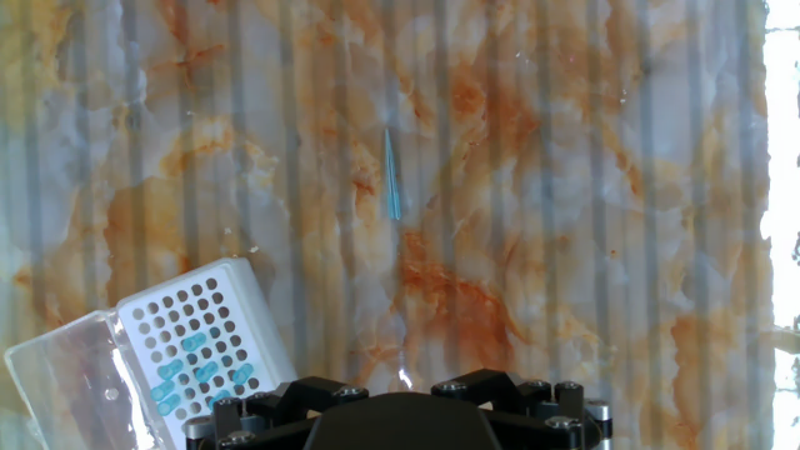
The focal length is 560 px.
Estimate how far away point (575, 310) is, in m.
0.451
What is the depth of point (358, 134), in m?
0.446
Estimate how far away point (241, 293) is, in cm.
39.7
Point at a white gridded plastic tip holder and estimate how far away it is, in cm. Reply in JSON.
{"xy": [129, 373], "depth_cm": 40.3}
